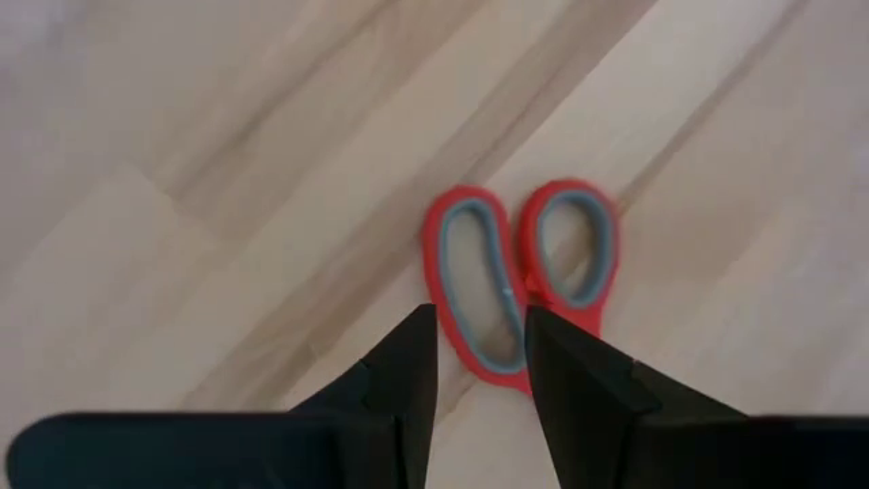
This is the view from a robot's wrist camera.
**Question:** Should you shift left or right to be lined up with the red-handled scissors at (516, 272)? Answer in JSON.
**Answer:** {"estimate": "right"}

